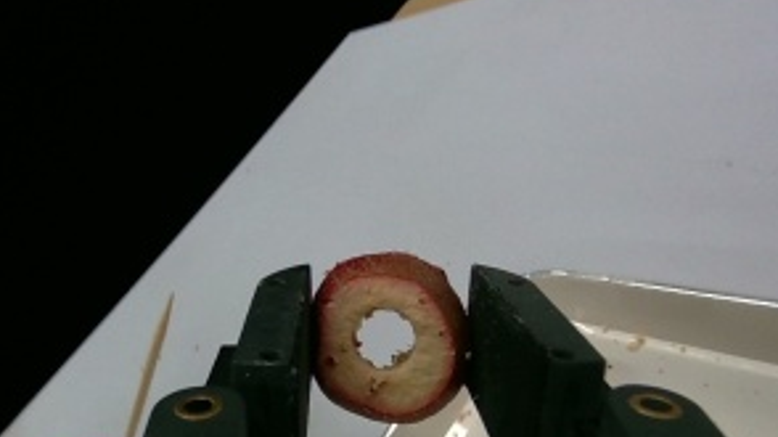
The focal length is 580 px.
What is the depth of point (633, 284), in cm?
16.5
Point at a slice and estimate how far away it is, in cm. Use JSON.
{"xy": [390, 282], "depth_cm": 8.2}
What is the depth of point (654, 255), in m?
0.191
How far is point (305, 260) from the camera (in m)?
0.332
